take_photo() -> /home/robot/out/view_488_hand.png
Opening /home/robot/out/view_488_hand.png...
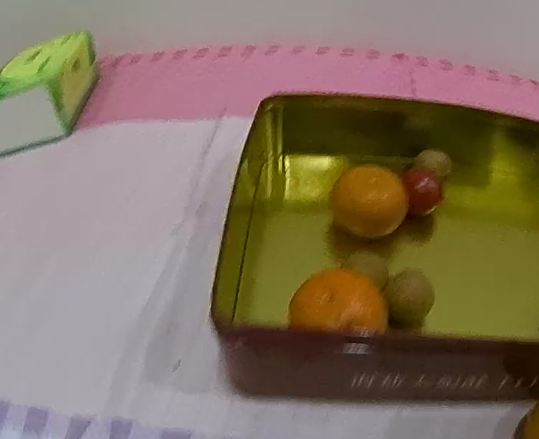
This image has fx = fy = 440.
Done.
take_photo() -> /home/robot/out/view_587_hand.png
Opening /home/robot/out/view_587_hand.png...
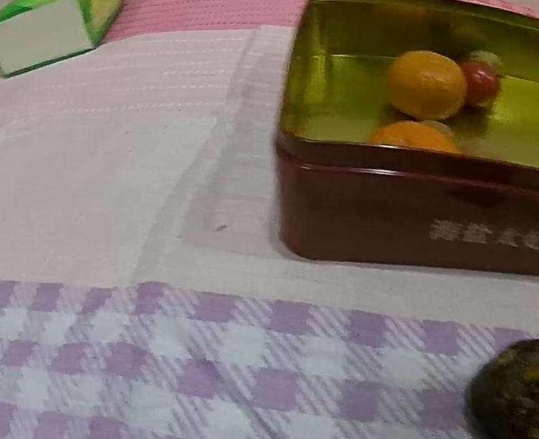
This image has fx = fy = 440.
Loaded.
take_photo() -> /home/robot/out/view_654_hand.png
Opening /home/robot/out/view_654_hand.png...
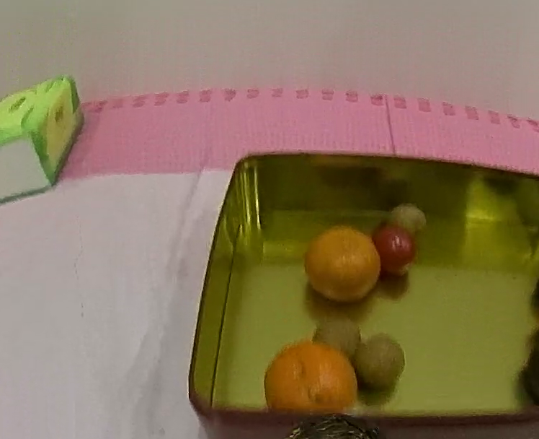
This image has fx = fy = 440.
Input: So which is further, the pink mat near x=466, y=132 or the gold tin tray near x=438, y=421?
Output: pink mat
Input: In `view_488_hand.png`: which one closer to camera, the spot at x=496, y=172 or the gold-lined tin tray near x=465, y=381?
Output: gold-lined tin tray near x=465, y=381
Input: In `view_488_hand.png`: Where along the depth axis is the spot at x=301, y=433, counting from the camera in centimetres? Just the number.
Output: 16.5
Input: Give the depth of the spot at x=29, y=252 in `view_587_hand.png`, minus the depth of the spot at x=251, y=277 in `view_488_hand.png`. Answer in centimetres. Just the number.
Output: -4.7
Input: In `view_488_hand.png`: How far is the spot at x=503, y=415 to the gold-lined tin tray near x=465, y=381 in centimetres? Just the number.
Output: 3.3
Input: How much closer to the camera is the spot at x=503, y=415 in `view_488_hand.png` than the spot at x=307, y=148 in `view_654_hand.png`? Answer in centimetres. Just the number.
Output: 22.0
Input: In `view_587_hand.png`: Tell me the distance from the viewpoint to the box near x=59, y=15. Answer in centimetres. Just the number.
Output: 31.5
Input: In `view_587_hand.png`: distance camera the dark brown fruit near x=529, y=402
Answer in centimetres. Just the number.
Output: 9.8
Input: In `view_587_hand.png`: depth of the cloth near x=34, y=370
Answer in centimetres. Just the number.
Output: 14.0
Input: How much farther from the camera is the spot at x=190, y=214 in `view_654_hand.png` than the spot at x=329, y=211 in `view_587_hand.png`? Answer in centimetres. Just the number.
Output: 17.2
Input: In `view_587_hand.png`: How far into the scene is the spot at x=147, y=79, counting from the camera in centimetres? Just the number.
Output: 28.2
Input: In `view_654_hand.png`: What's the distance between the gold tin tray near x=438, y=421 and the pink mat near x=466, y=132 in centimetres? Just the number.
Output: 33.4
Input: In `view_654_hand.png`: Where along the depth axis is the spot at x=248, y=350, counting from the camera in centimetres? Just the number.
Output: 22.6
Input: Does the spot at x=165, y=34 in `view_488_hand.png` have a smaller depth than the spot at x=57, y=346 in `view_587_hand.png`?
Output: No.
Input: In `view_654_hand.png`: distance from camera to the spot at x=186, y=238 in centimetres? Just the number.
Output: 29.7
